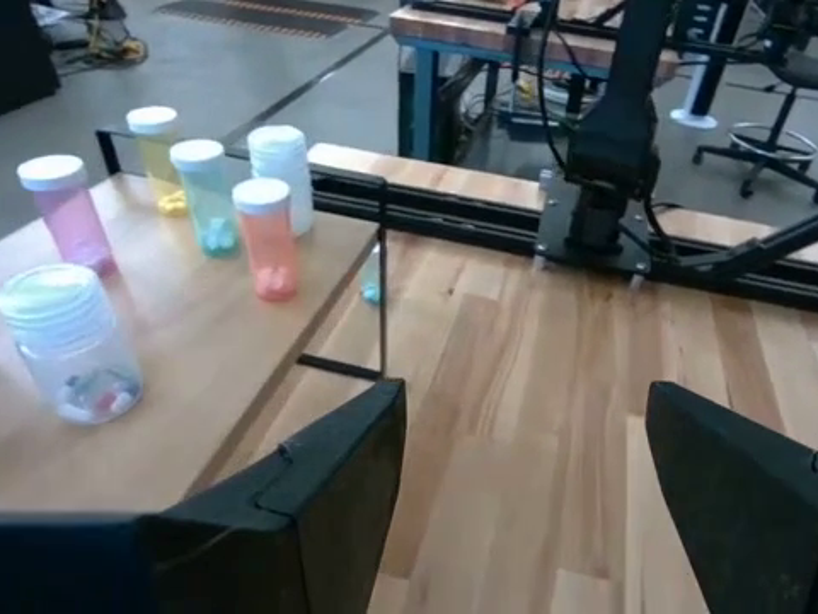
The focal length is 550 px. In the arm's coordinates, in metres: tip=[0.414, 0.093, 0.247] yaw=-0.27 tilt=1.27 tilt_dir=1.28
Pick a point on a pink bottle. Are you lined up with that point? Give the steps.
Pink bottle: at (53, 173)
Going straight down, the gripper lands: below the image
Gap right in the image ≈ -0.220 m
Gap up in the image ≈ 0.175 m
Image right, in the arm's axes = (cos(yaw), sin(yaw)) = (cos(-0.27), sin(-0.27)) = (0.964, -0.267)
Image up, in the arm's axes = (-sin(yaw), cos(yaw)) = (0.267, 0.964)
Move = gap right × image right + gap up × image up = -0.220 × (0.964, -0.267) + 0.175 × (0.267, 0.964) = (-0.165, 0.227) m
Goal = tip + move = (0.414, 0.093) + (-0.165, 0.227) = (0.249, 0.320) m
Distance to move = √((-0.165)² + 0.227²) = 0.281 m
Lined up (within 0.02 m)? 0.281 ≥ 0.02, so no
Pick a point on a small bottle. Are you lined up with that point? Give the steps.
Small bottle: at (263, 195)
Going straight down, the gripper lands: below the image
Gap right in the image ≈ -0.116 m
Gap up in the image ≈ 0.169 m
Image right, in the arm's axes = (cos(yaw), sin(yaw)) = (cos(-0.27), sin(-0.27)) = (0.964, -0.267)
Image up, in the arm's axes = (-sin(yaw), cos(yaw)) = (0.267, 0.964)
Move = gap right × image right + gap up × image up = -0.116 × (0.964, -0.267) + 0.169 × (0.267, 0.964) = (-0.067, 0.194) m
Goal = tip + move = (0.414, 0.093) + (-0.067, 0.194) = (0.347, 0.287) m
Distance to move = √((-0.067)² + 0.194²) = 0.205 m
Lined up (within 0.02 m)? 0.205 ≥ 0.02, so no
